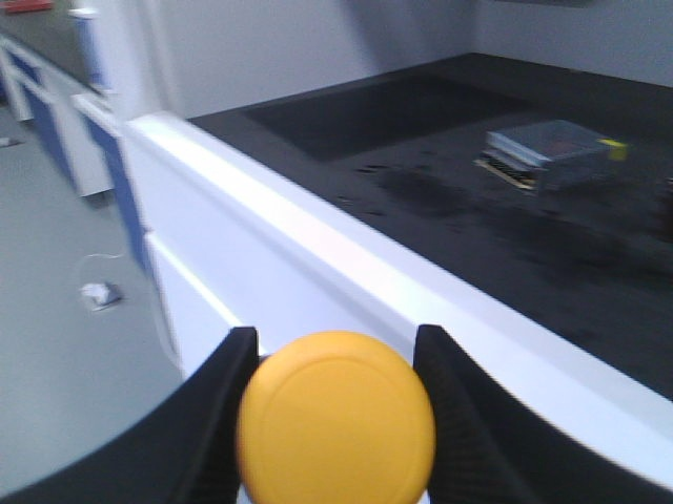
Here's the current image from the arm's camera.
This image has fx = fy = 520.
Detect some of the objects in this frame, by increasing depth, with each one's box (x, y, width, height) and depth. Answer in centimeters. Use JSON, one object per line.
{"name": "clear plastic box", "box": [477, 120, 136, 70], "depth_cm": 57.6}
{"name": "white power adapter", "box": [80, 282, 42, 29], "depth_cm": 188.1}

